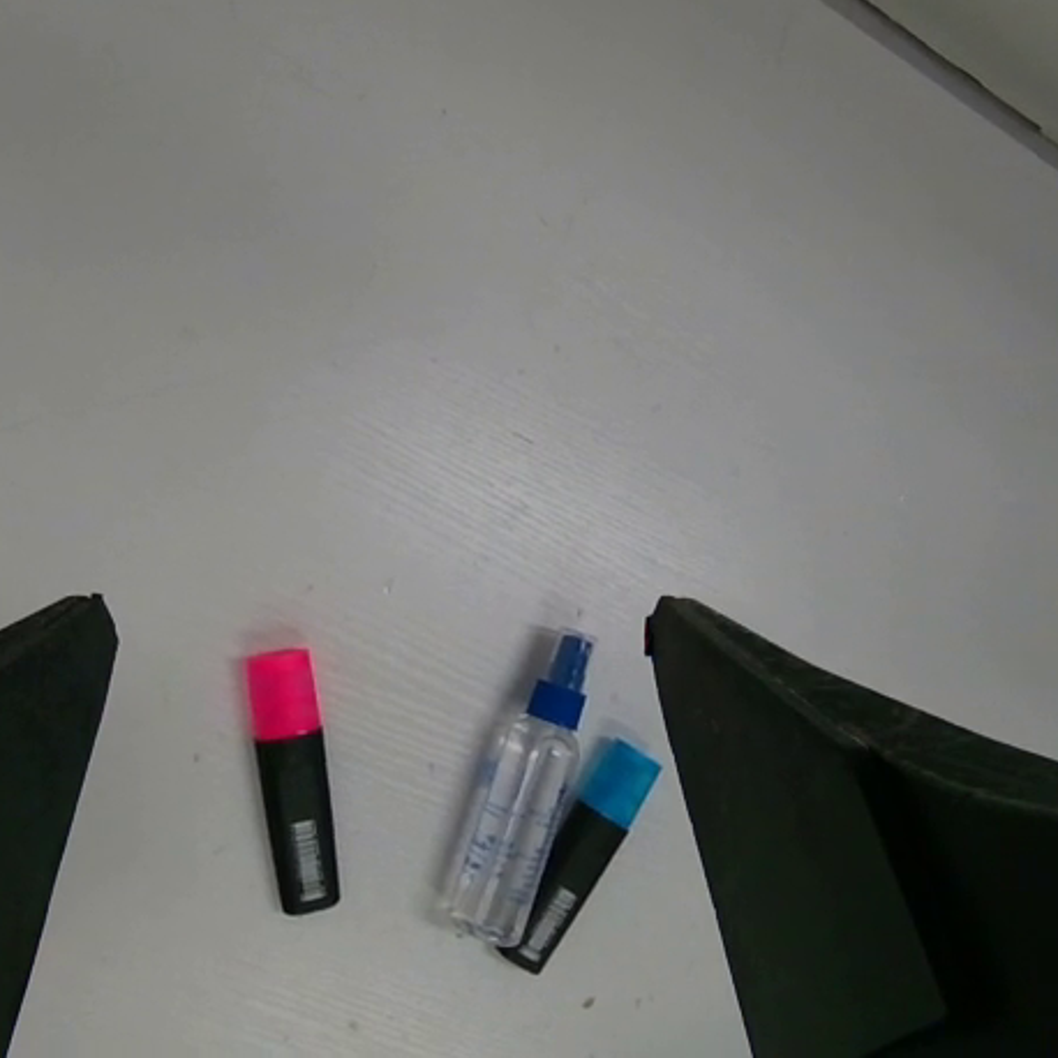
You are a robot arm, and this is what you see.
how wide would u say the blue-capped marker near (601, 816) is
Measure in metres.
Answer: 0.024 metres
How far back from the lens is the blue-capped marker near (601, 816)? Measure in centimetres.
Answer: 39.2 centimetres
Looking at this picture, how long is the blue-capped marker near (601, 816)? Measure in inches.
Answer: 4.1 inches
